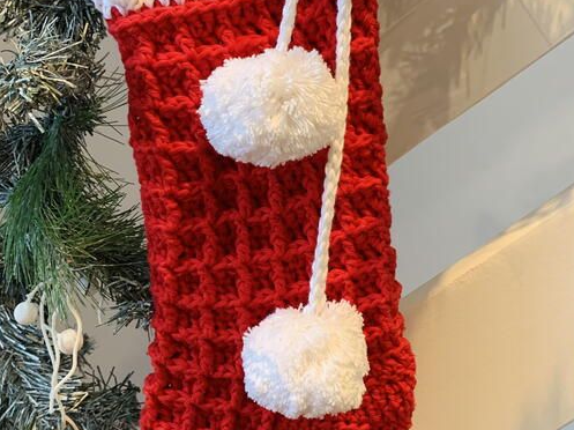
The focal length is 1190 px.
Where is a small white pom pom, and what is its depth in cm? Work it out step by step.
Pixel: (271, 106)
Edges: (200, 116), (342, 96)
Size in pixels = √((342 - 200)² + (116 - 96)²) = 143 px
Real size ≈ 7.1 cm
Depth = focal length × real size / size in pixels = 1190 × 7.1 / 143 = 59.1 cm
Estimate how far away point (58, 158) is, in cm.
67.5
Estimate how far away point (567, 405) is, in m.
0.700
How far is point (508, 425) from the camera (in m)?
0.710
